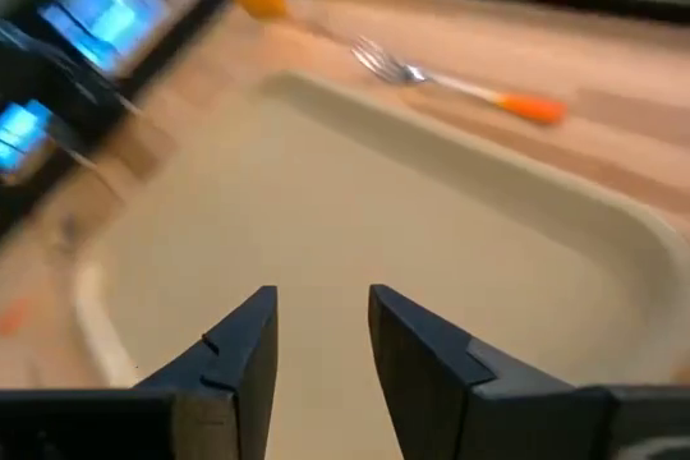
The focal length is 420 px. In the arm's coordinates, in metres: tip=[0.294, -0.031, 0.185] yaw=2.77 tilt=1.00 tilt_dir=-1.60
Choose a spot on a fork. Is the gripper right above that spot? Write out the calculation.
Fork: at (538, 109)
Spot straight below the gripper: (452, 409)
Gap right in the picture ≈ 0.108 m
Gap up in the picture ≈ 0.211 m
Picture right, in the arm's axes = (cos(yaw), sin(yaw)) = (cos(2.77), sin(2.77)) = (-0.932, 0.363)
Picture up, in the arm's axes = (-sin(yaw), cos(yaw)) = (-0.363, -0.932)
Move = gap right · picture right + gap up · picture up = 0.108 · (-0.932, 0.363) + 0.211 · (-0.363, -0.932) = (-0.177, -0.157) m
New position = tip + move = (0.294, -0.031) + (-0.177, -0.157) = (0.117, -0.188) m
Length of the move = √((-0.177)² + (-0.157)²) = 0.237 m
Lined up (within 0.02 m)? 0.237 ≥ 0.02, so no
